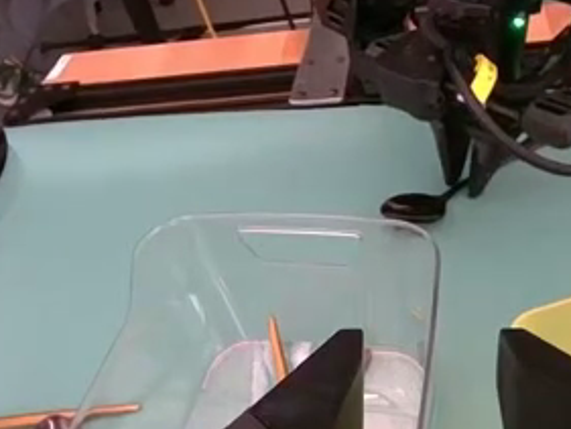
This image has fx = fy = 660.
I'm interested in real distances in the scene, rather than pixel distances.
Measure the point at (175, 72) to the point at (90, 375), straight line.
roughly 382 millimeters
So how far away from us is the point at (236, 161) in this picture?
roughly 585 millimeters
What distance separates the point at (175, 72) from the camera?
roughly 734 millimeters
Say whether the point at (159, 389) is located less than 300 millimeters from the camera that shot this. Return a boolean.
false
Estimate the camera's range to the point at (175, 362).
roughly 445 millimeters
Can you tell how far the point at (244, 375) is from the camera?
roughly 425 millimeters
